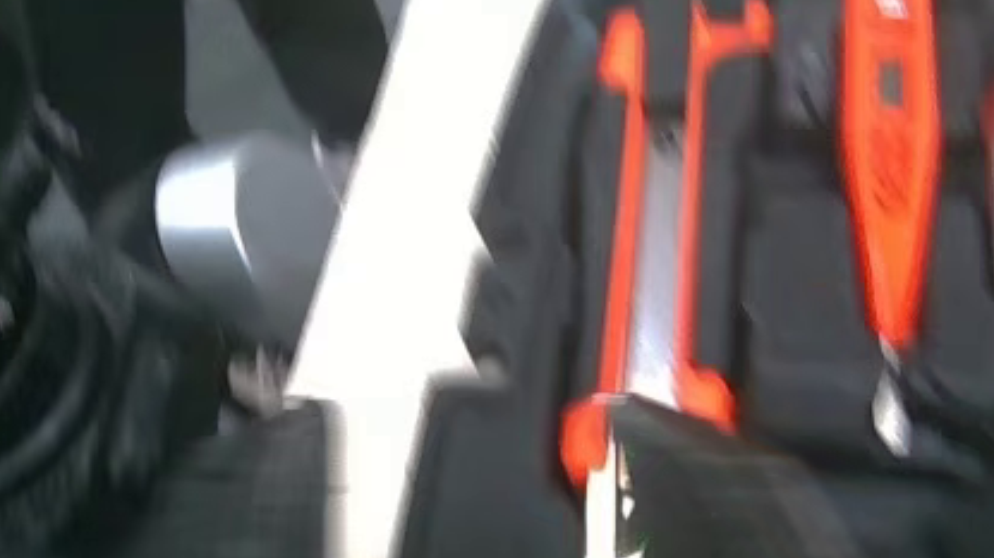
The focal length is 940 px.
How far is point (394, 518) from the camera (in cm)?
18.3
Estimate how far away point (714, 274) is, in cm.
17.6
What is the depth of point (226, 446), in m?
0.079
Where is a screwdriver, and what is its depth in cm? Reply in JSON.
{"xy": [892, 118], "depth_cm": 18.4}
